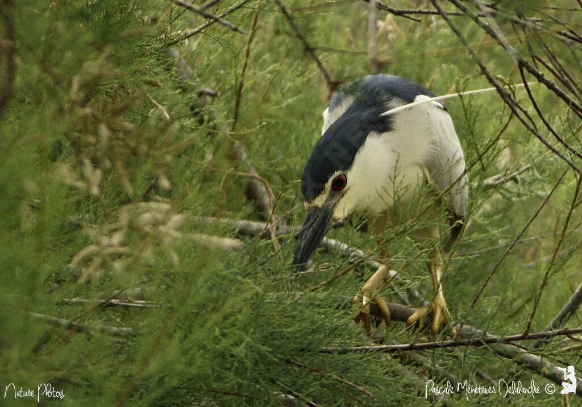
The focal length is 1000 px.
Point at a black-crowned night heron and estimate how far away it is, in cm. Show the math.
Pixel: (384, 175)
Edges: (381, 76), (389, 322)
Apparent size = √((389 − 381)² + (322 − 76)²) = 246 px
Actual size ≈ 30.0 cm
Depth = focal length × actual size ÷ apparent size = 1000 × 30.0 ÷ 246 = 122.0 cm
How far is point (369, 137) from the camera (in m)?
1.214
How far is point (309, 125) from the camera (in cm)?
151.2
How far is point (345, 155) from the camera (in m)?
1.178
